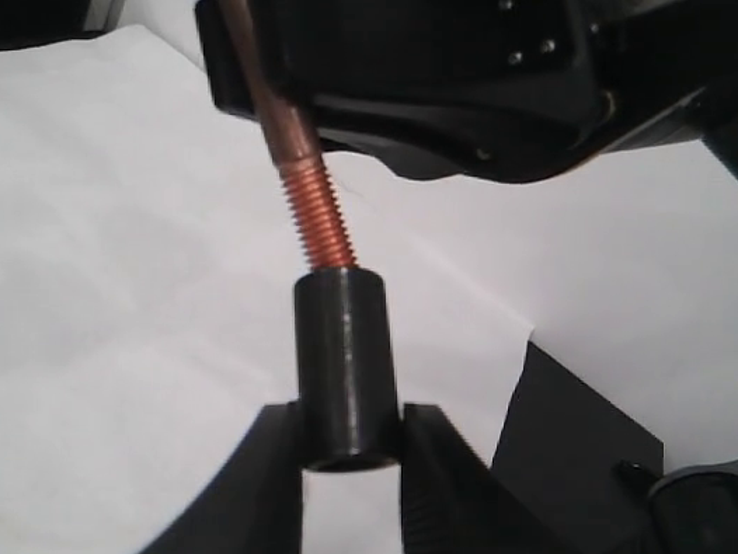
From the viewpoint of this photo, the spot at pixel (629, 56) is 14.8 centimetres away.
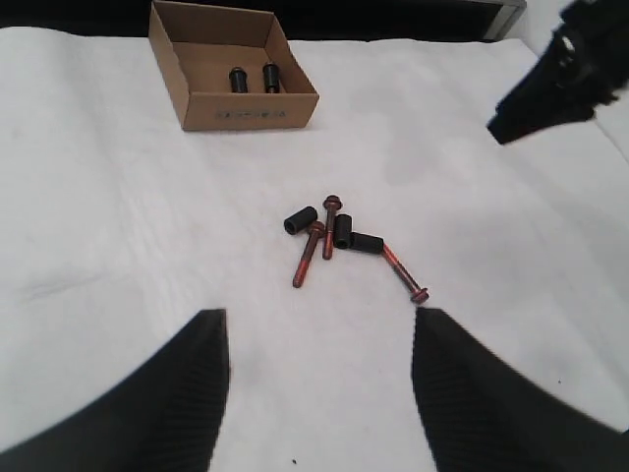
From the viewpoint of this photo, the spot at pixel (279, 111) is 52.5 centimetres away.
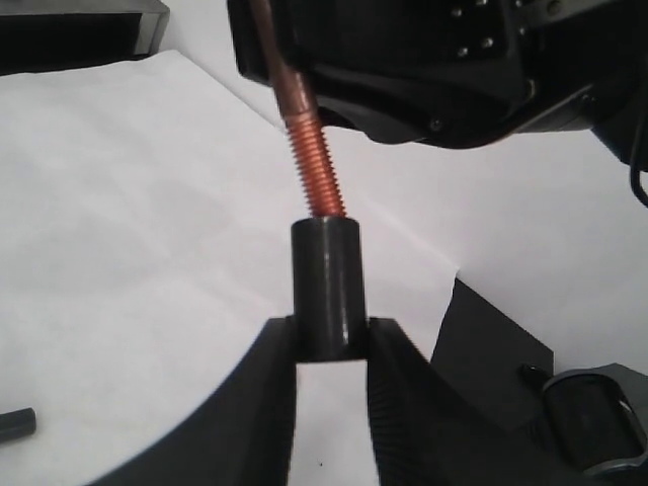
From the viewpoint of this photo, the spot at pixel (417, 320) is 61.5 centimetres away.
